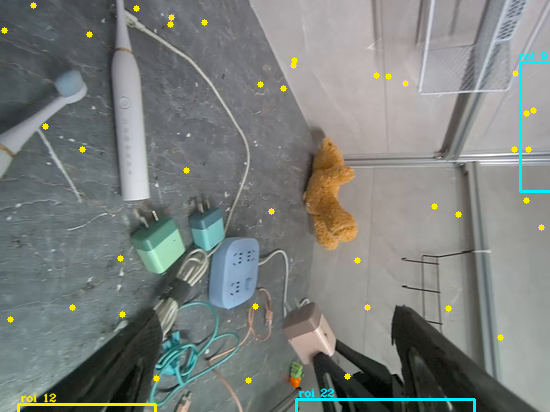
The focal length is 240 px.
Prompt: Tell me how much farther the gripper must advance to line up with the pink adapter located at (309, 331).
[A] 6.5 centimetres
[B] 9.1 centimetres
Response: B

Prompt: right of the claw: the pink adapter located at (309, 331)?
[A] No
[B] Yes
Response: B

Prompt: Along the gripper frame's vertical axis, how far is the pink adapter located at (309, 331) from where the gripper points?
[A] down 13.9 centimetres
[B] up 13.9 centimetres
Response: A

